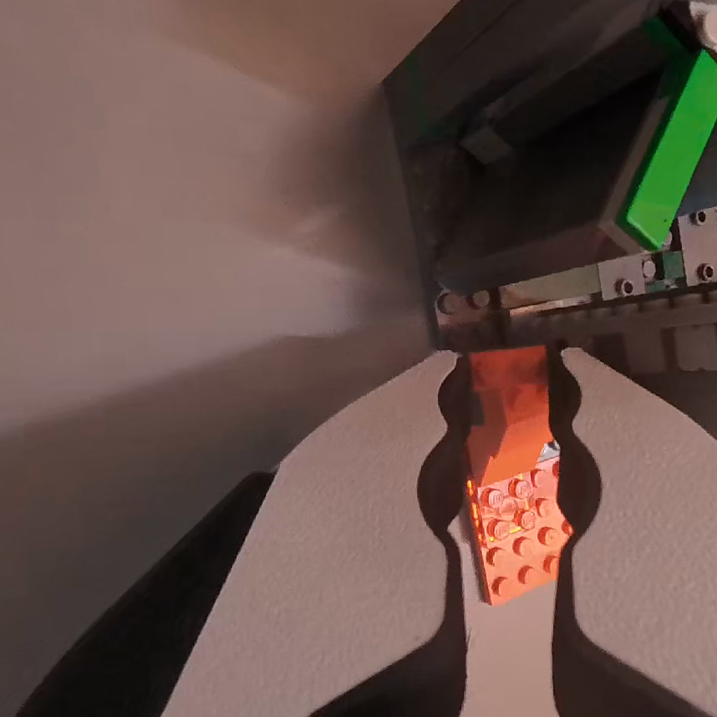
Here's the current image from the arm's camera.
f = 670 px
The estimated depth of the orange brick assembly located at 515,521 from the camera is 165 mm.
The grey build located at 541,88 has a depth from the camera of 120 mm.
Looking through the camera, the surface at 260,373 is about 150 mm away.
